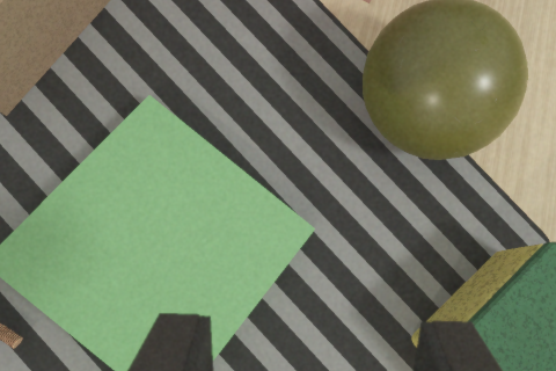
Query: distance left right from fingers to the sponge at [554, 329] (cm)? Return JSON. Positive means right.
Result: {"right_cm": 9.4}
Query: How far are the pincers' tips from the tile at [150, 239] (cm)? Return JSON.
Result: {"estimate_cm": 12.6}
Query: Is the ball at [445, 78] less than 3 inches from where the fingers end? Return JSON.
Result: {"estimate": false}
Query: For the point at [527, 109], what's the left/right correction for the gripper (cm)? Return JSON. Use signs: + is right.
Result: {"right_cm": 11.6}
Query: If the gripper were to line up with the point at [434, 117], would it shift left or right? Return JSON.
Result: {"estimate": "right"}
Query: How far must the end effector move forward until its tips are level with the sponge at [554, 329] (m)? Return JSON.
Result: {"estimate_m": 0.079}
